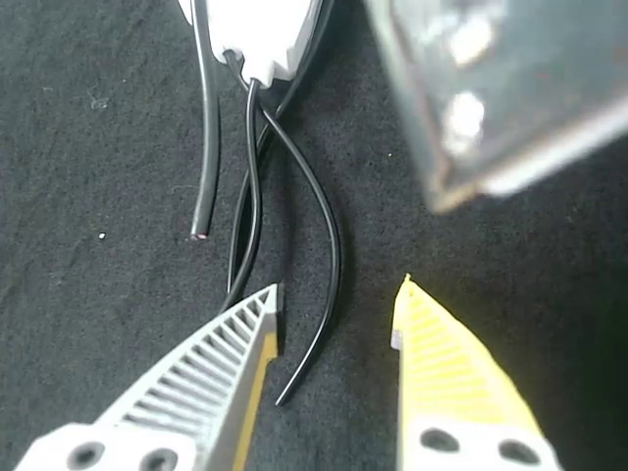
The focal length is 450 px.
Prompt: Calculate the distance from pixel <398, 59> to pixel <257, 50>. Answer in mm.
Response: 47

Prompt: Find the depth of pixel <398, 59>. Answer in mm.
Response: 150

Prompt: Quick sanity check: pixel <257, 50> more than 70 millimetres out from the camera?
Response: yes

